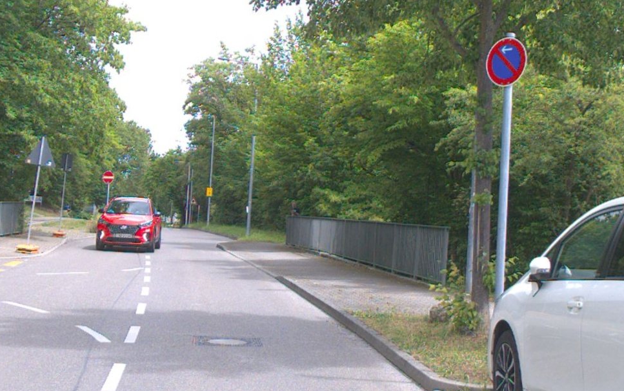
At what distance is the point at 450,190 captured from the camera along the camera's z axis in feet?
80.6

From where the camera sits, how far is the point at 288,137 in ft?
121

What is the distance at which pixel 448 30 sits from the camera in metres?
12.5

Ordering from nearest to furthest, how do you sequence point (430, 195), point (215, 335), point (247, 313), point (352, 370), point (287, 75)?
point (352, 370), point (215, 335), point (247, 313), point (430, 195), point (287, 75)

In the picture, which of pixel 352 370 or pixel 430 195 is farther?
pixel 430 195

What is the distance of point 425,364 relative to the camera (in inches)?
384

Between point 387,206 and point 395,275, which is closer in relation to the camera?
point 395,275

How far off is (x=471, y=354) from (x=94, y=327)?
4902 millimetres

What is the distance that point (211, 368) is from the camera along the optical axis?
997 centimetres

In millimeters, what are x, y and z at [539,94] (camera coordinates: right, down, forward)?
(3999, -1693, 18682)

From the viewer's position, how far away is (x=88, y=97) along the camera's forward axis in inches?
1351

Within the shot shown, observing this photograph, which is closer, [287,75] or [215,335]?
[215,335]

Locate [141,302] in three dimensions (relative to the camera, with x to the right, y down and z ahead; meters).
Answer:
(-2.65, 1.58, 16.05)

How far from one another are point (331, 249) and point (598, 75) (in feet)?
66.4

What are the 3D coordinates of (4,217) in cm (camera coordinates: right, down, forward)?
(-997, 67, 3325)

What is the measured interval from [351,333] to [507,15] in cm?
407

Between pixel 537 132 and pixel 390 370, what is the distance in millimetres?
10145

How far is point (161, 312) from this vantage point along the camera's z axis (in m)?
14.6

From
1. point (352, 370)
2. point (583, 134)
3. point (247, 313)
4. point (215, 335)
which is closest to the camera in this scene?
point (352, 370)

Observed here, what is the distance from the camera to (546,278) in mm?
7179

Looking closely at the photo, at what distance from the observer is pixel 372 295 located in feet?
56.8

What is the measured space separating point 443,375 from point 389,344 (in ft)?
7.11

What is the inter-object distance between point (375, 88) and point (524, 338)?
15.2 meters
